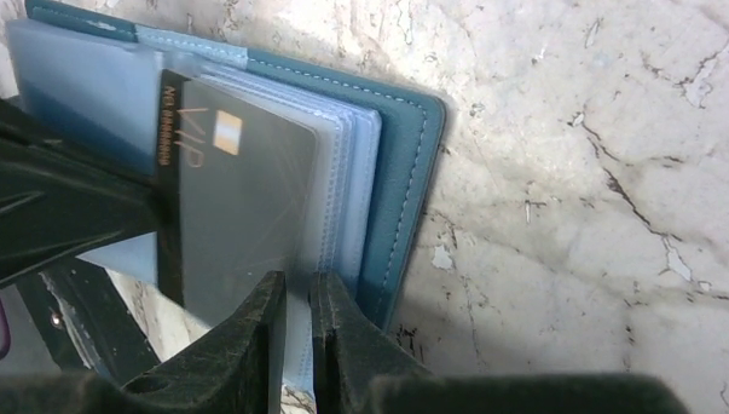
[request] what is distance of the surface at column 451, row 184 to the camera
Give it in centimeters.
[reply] 12.8
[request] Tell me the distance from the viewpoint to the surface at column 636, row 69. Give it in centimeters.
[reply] 9.9
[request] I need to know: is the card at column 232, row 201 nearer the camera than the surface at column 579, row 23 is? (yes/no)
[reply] no
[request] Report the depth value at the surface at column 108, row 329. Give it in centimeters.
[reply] 28.3
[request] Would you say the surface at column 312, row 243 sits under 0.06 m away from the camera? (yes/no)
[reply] no
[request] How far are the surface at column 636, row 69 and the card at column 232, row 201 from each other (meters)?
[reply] 0.107
